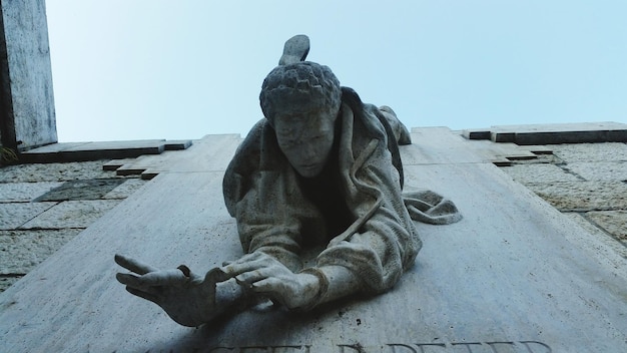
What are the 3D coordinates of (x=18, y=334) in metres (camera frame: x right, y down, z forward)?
(-0.93, 0.50, 1.96)

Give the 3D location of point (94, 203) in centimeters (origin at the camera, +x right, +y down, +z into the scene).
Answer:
(-130, 16, 369)

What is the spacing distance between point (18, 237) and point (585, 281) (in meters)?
2.64

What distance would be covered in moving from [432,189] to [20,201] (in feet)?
8.22

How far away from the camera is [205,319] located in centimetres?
180

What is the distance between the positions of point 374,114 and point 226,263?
0.86m

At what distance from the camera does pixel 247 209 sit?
2357 millimetres

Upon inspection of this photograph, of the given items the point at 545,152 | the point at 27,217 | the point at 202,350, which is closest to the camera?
the point at 202,350

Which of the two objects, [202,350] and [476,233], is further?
[476,233]

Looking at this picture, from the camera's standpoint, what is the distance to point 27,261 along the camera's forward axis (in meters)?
2.83

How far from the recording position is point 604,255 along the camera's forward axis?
2439 millimetres

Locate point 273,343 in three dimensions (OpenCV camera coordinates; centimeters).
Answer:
(-11, 47, 176)

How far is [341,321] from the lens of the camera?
1.87m

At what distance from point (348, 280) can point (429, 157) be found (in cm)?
238

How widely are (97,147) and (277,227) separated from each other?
10.6ft

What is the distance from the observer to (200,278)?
1709 mm

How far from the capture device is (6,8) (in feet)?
15.8

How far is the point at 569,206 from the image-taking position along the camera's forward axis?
327cm

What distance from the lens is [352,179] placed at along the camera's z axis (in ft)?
7.44

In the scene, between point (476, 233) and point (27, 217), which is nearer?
point (476, 233)

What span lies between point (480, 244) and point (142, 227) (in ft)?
5.11

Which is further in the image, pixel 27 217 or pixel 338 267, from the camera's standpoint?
pixel 27 217

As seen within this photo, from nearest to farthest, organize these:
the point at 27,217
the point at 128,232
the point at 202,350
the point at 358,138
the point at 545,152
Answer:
the point at 202,350
the point at 358,138
the point at 128,232
the point at 27,217
the point at 545,152
